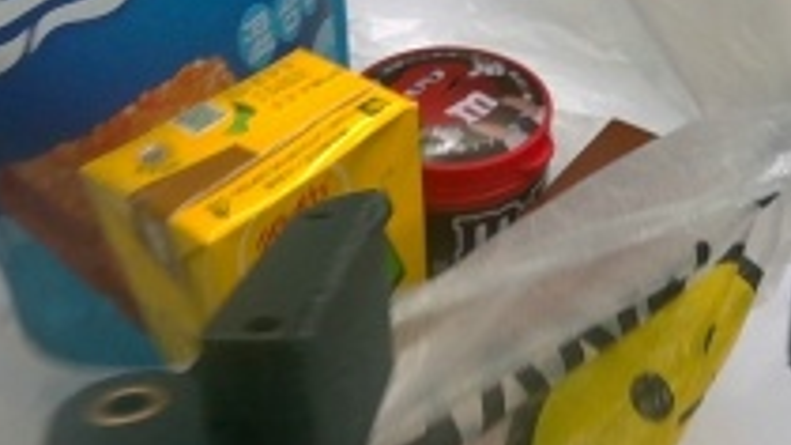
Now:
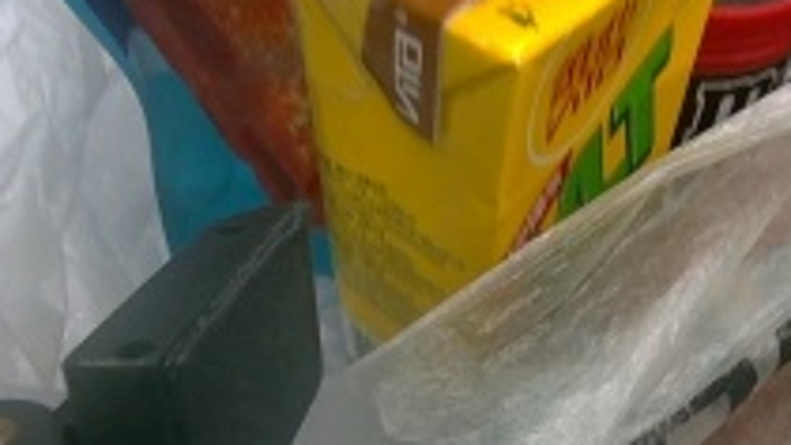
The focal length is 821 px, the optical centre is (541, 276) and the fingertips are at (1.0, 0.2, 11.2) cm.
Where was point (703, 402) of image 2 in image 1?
out of view
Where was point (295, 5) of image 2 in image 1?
[95, 203]
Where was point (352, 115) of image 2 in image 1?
[143, 271]
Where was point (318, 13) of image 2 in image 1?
[106, 208]
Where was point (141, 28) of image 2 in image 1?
[4, 214]
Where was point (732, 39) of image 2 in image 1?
[466, 185]
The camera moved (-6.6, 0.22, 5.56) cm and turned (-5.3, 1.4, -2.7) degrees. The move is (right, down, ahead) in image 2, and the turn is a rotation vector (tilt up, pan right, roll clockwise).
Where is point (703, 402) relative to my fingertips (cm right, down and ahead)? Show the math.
Same point in image 1: out of view, so can't triangulate
Estimated depth ≈ 13.0 cm
Right of the camera = (x − centre x) × depth ÷ focal length = (703 − 541) × 13.0 ÷ 821 = 2.6 cm
Down from the camera = (y − centre y) × depth ÷ focal length = (402 − 276) × 13.0 ÷ 821 = 2.0 cm
From the fingertips = (right, down, depth) − fingertips = (2.6, 2.0, 13.0) − (1.0, 0.2, 11.2) = (1.6, 1.8, 1.8) cm
Between the fingers? no
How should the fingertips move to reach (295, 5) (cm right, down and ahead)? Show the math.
Same point in image 1: (95, 203)
Lens distortion: small
Corrected for the turn = (95, 203) rotated by (5.3, -1.4, 2.7) degrees = (68, 102)
Parallax in x = 68 − 295 = -227 px
Pixels from centre = 68 − 541 = -473 px
Depth = (focal length × move right − pixels from centre × move ahead) ÷ parallax = (821 × (-6.6) − (-473) × 5.56) ÷ (-227) = (-5418.6 − (-2629.88)) ÷ (-227) = -2788.72 ÷ (-227) = 12.3 cm
Right of the camera = (x − centre x) × depth ÷ focal length = (295 − 541) × 12.3 ÷ 821 = -3.7 cm
Down from the camera = (y − centre y) × depth ÷ focal length = (5 − 276) × 12.3 ÷ 821 = -4.1 cm
From the fingertips = (right, down, depth) − fingertips = (-3.7, -4.1, 12.3) − (1.0, 0.2, 11.2) = (-4.7, -4.3, 1.1) cm
Between the fingers? no
